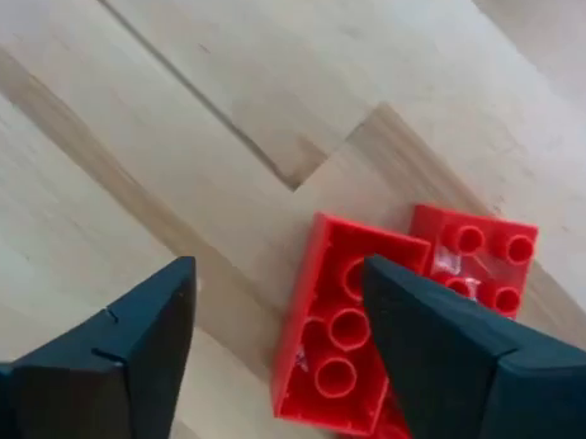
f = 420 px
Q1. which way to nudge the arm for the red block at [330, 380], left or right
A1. right

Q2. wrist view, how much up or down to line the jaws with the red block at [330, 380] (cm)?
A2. 4.0 down

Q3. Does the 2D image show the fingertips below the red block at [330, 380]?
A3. no

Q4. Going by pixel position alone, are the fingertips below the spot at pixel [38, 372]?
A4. no

